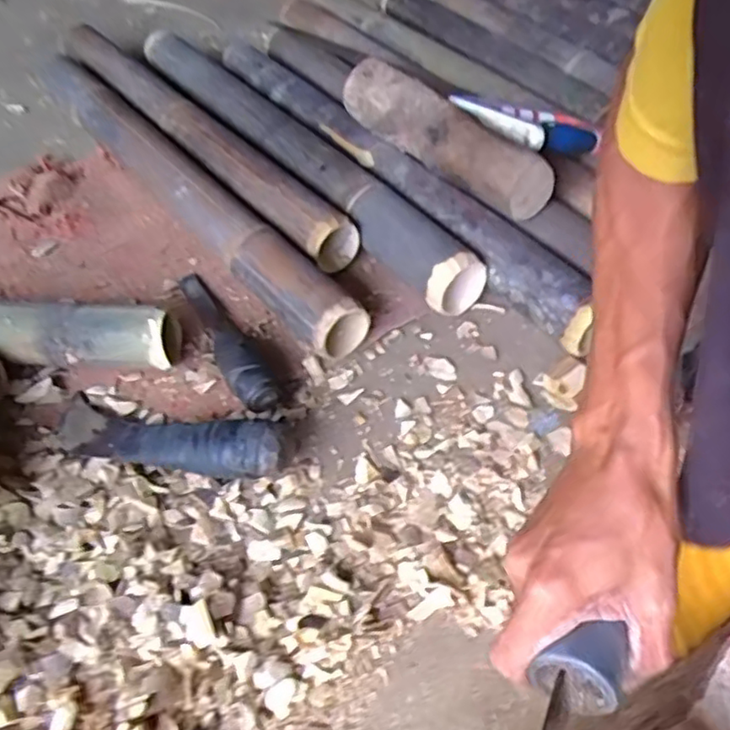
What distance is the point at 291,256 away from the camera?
1.969ft

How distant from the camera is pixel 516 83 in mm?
792

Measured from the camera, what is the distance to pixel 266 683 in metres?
0.409

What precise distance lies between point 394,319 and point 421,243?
0.074 meters

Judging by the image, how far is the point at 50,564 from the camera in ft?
1.541

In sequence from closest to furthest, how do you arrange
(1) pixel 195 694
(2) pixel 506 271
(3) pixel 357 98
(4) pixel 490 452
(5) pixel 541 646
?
(5) pixel 541 646 → (1) pixel 195 694 → (4) pixel 490 452 → (2) pixel 506 271 → (3) pixel 357 98

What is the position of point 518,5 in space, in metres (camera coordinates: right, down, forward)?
(0.210, -0.491, 0.905)

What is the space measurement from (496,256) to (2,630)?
0.477m

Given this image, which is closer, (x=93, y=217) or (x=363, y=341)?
(x=363, y=341)

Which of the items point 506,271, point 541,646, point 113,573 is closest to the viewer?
point 541,646

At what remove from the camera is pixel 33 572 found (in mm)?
465

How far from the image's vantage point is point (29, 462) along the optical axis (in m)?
0.523

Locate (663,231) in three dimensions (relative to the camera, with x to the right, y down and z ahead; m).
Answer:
(0.151, -0.068, 0.334)

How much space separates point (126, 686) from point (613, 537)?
0.307 meters

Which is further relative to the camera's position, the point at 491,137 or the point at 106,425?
the point at 491,137

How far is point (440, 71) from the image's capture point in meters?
0.844

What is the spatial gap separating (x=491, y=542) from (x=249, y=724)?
7.84 inches

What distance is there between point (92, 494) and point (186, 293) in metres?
0.226

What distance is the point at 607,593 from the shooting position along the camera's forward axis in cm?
29.7

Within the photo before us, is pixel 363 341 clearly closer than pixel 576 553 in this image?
No

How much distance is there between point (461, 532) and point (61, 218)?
57.0 centimetres

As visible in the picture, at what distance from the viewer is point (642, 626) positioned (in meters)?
0.297

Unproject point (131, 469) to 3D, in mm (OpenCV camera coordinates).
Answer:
(-181, 81, 513)
